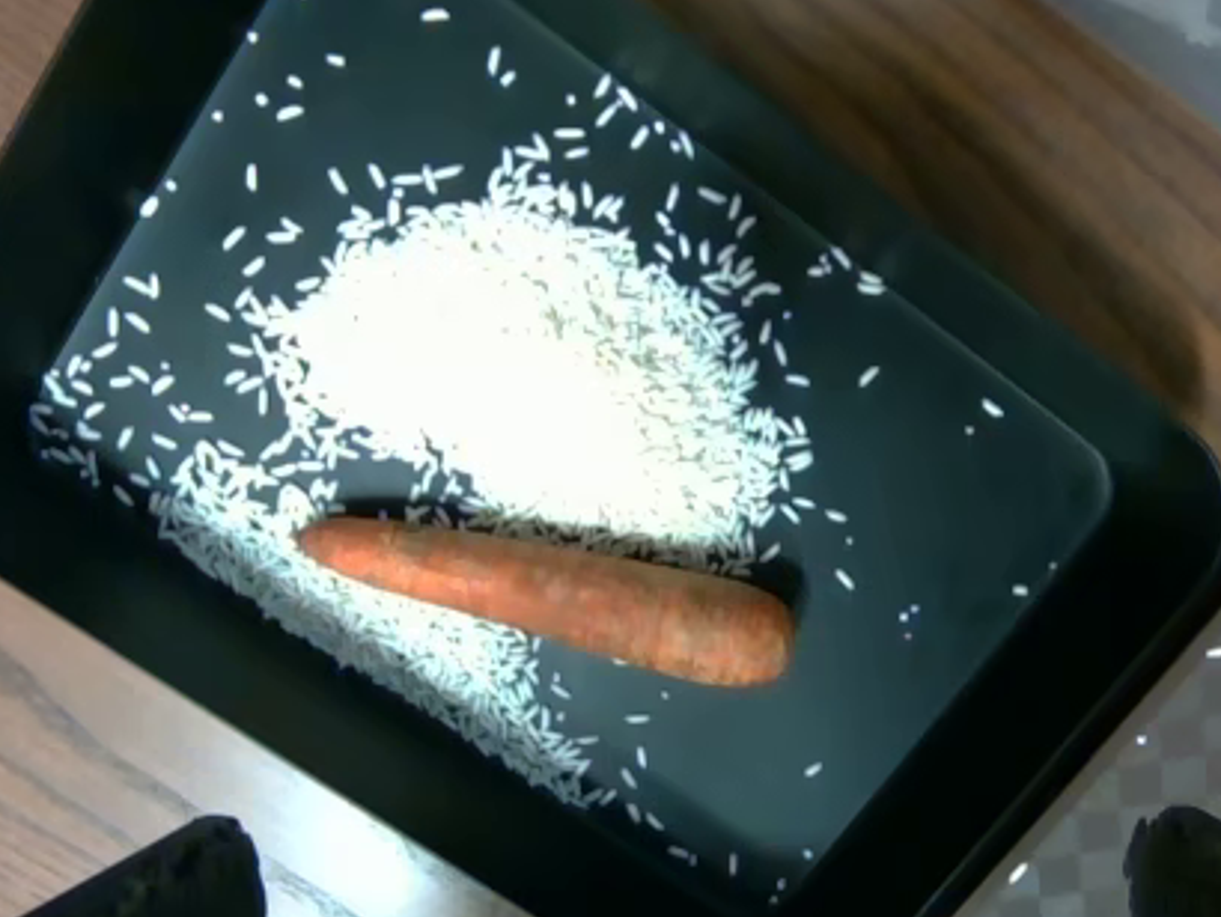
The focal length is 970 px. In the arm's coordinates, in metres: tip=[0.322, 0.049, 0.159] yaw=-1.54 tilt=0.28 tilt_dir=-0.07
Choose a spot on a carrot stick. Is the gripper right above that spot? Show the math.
Carrot stick: at (692, 626)
Where the gripper would land: (669, 538)
Offset right in the image ≈ 0.005 m
Offset up in the image ≈ -0.018 m
Image right, in the arm's axes = (cos(yaw), sin(yaw)) = (cos(-1.54), sin(-1.54)) = (0.031, -1.000)
Image up, in the arm's axes = (-sin(yaw), cos(yaw)) = (1.000, 0.031)
Move = offset right × image right + offset up × image up = 0.005 × (0.031, -1.000) + (-0.018) × (1.000, 0.031) = (-0.018, -0.006) m
Target = tip + move = (0.322, 0.049) + (-0.018, -0.006) = (0.304, 0.043) m
Distance to move = √((-0.018)² + (-0.006)²) = 0.019 m
Lined up (within 0.02 m)? 0.019 < 0.02, so yes
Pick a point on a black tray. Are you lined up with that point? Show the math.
Black tray: at (1082, 489)
Where the gripper would land: (669, 538)
Offset right in the image ≈ 0.111 m
Offset up in the image ≈ 0.015 m
Image right, in the arm's axes = (cos(yaw), sin(yaw)) = (cos(-1.54), sin(-1.54)) = (0.031, -1.000)
Image up, in the arm's axes = (-sin(yaw), cos(yaw)) = (1.000, 0.031)
Move = offset right × image right + offset up × image up = 0.111 × (0.031, -1.000) + 0.015 × (1.000, 0.031) = (0.018, -0.111) m
Target = tip + move = (0.322, 0.049) + (0.018, -0.111) = (0.340, -0.062) m
Distance to move = √(0.018² + (-0.111)²) = 0.112 m
Lined up (within 0.02 m)? 0.112 ≥ 0.02, so no
